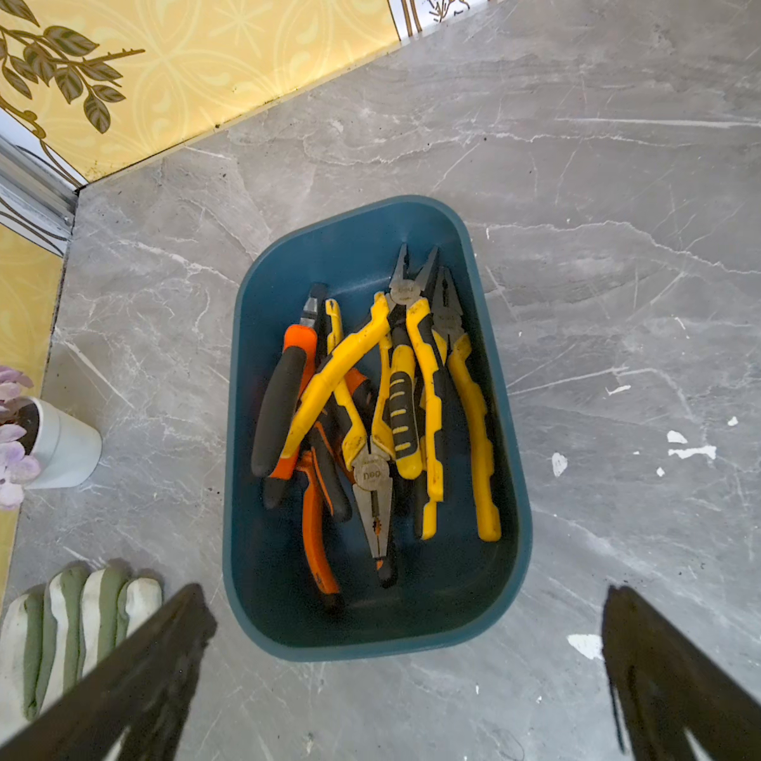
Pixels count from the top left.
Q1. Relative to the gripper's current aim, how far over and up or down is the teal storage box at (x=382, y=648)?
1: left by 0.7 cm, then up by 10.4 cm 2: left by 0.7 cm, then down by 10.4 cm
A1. 2

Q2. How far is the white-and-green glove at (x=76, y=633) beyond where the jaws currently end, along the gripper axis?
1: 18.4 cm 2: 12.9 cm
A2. 2

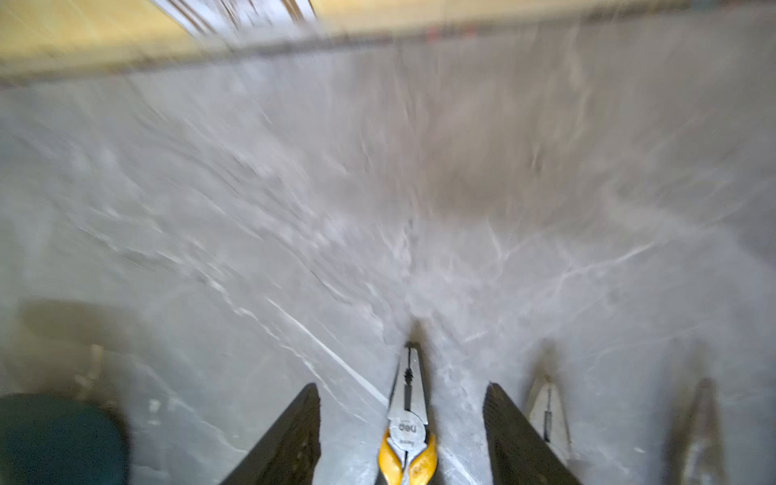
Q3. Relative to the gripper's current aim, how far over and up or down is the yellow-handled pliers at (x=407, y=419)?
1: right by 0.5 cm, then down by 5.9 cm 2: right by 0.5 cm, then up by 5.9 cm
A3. 1

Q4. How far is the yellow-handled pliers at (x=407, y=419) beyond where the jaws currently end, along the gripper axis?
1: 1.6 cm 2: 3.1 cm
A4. 2

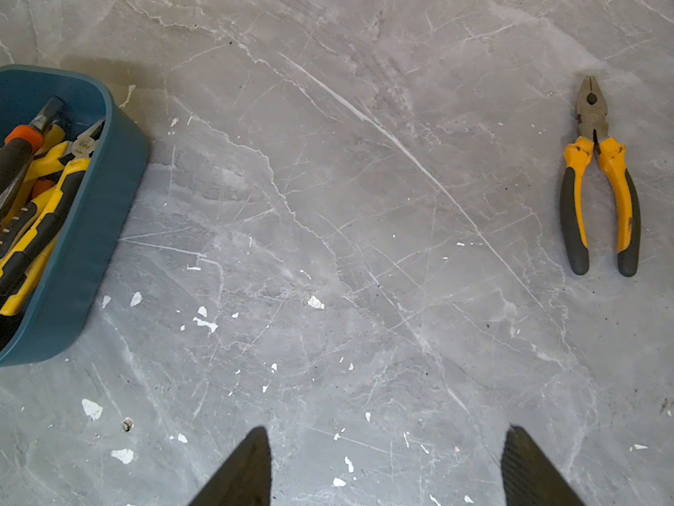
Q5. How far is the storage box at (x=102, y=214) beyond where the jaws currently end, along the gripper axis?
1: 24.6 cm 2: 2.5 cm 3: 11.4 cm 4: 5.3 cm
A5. 1

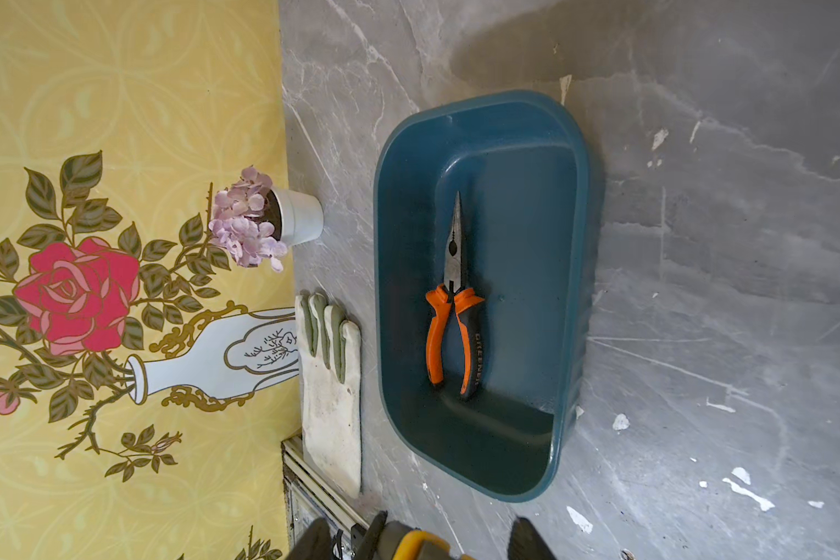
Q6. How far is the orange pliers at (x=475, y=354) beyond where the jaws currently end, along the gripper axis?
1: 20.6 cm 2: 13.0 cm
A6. 1

